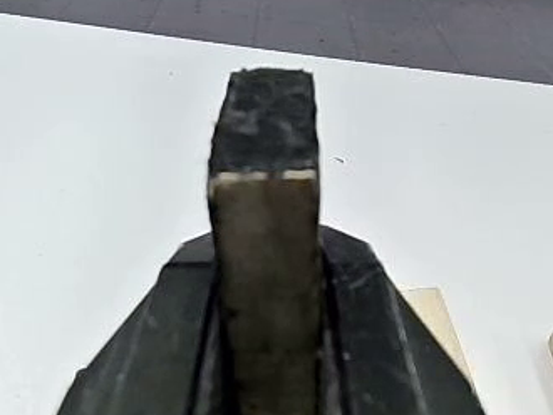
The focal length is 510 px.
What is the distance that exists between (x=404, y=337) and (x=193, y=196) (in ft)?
0.747

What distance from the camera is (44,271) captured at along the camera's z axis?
0.759 ft

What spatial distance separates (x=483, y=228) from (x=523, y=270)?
34 mm

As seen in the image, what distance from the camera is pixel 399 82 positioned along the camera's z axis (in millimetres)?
421

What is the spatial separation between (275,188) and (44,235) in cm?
22.1

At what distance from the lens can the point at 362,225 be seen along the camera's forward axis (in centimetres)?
28.0

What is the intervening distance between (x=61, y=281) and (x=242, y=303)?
7.39 inches

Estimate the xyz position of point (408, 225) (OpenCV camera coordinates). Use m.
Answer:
(0.075, 0.010, 0.285)

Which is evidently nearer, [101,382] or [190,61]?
[101,382]

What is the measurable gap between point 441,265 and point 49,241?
19.6 cm

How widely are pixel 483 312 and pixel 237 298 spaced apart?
0.208 metres

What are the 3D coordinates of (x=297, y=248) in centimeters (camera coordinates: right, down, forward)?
(0.3, 0.5, 6.2)

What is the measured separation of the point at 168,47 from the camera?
1.369 feet

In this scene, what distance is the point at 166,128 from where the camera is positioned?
1.084ft

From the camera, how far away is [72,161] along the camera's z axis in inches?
11.56

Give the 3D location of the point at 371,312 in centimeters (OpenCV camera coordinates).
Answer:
(1.3, 1.4, 6.8)

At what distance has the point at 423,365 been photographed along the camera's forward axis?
0.061 m

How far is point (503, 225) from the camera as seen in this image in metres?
0.296

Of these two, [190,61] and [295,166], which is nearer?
[295,166]

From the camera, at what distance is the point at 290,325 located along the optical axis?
6.7 centimetres
